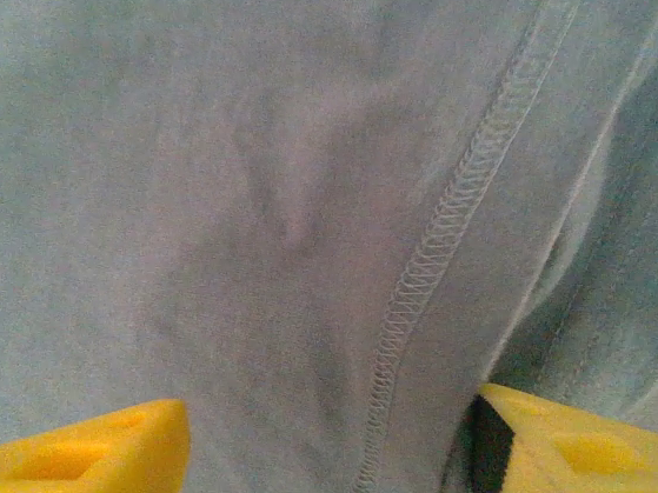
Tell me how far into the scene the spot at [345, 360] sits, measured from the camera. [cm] I'd estimate 11.8 cm.
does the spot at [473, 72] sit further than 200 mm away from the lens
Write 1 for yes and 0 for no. 0
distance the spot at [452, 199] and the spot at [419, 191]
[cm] Roughly 0.8 cm.
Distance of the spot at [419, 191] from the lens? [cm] Roughly 10.7 cm from the viewpoint.
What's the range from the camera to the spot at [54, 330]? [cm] It's about 14.2 cm away.
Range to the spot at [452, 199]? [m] 0.105 m, roughly.
